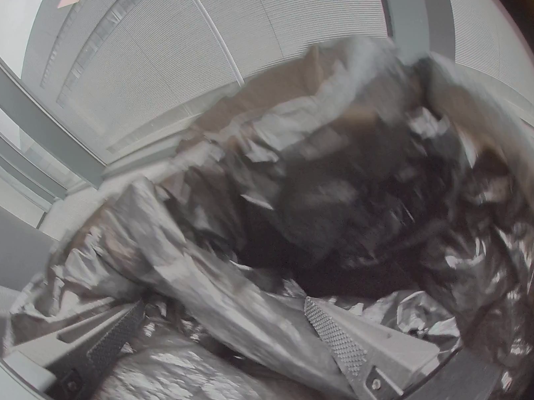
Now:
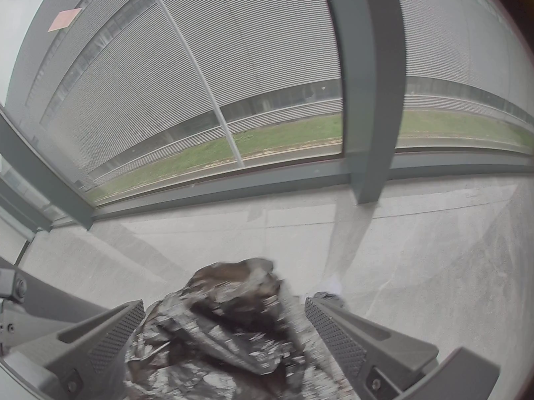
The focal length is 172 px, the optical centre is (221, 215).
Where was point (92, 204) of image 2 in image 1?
[104, 162]
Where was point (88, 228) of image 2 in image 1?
[98, 187]
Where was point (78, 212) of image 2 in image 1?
[91, 173]
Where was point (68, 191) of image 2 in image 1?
[76, 152]
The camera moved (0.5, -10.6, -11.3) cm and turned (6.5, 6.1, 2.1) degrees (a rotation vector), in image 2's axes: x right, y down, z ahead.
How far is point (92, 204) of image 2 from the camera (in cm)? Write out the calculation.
Match in image 1: (104, 162)
Lens distortion: too large to triangulate
Estimated depth ≈ 96.9 cm
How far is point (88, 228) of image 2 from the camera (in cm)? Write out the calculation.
Match in image 1: (98, 187)
Lens distortion: too large to triangulate
Estimated depth ≈ 96.5 cm
